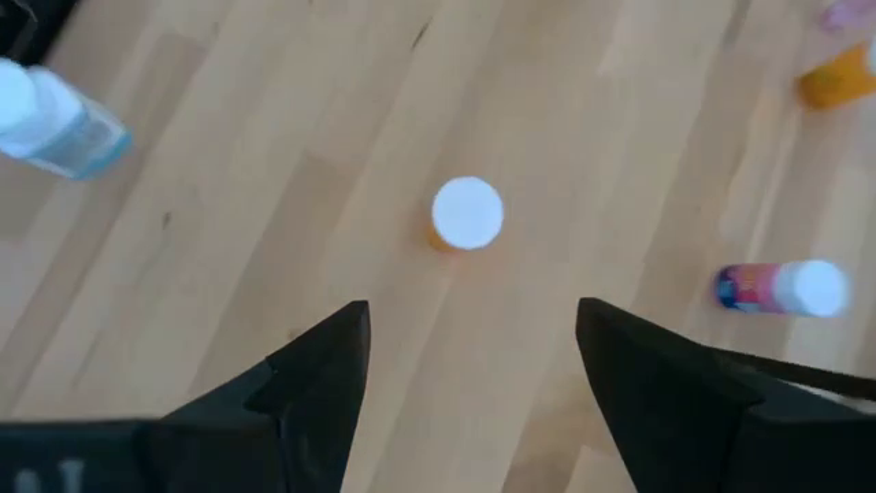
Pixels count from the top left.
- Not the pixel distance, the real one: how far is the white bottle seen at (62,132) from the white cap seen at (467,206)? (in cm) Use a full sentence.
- Between the white bottle seen at (62,132) and the white cap seen at (467,206), the distance is 23.1 cm.
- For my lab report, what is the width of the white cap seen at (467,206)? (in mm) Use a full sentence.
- The real-world width of the white cap seen at (467,206) is close to 42 mm.
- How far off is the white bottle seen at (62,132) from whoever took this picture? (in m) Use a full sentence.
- The distance between the lens and the white bottle seen at (62,132) is 0.243 m.
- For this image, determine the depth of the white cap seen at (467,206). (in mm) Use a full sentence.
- In camera coordinates, the white cap seen at (467,206) has a depth of 268 mm.
